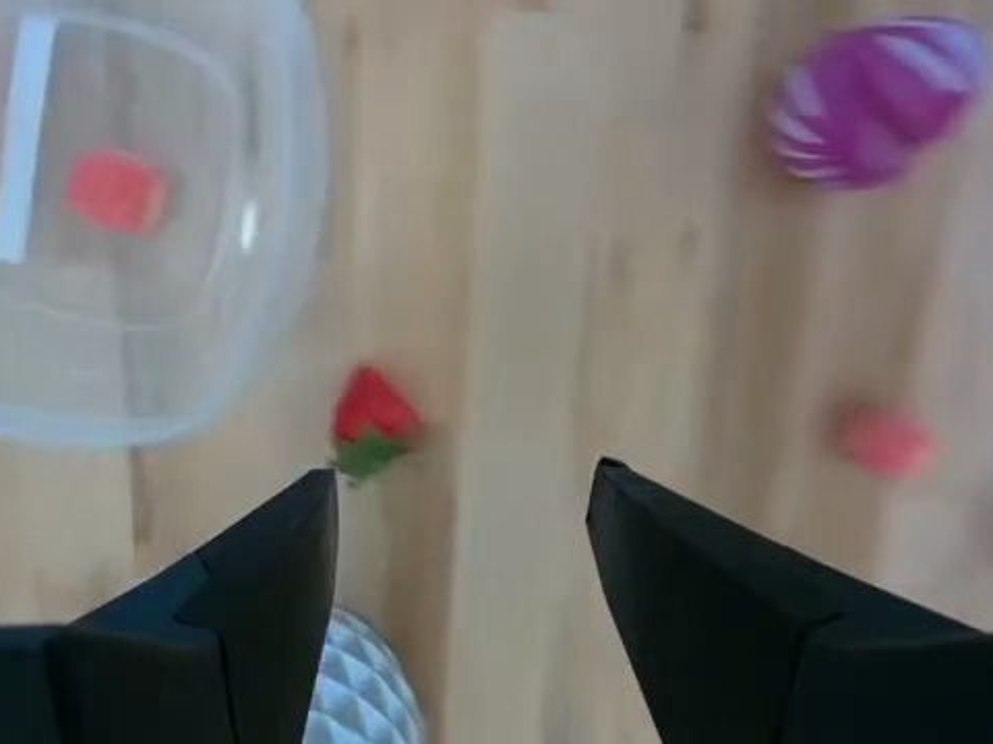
After rotating the image 180 degrees, would the red toy strawberry seen at (x=375, y=422) be shown higher than the pink striped ball?
1. no
2. yes
Answer: 2. yes
Suppose the picture is rotated 180 degrees. Which side of the gripper would the pink striped ball then be on, right or left?
1. right
2. left
Answer: 2. left
Listing the red toy strawberry seen at (x=375, y=422) and the pink striped ball by position from left to right, someone accidentally reversed the order. Which ended up first, the red toy strawberry seen at (x=375, y=422) or the pink striped ball?
1. the pink striped ball
2. the red toy strawberry
Answer: 1. the pink striped ball
